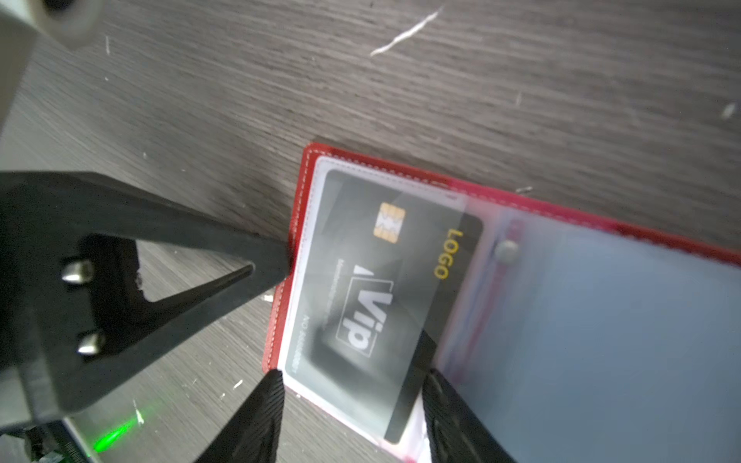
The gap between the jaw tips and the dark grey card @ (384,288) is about 35 millimeters.
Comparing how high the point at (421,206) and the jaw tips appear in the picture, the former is higher.
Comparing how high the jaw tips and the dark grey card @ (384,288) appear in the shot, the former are lower.
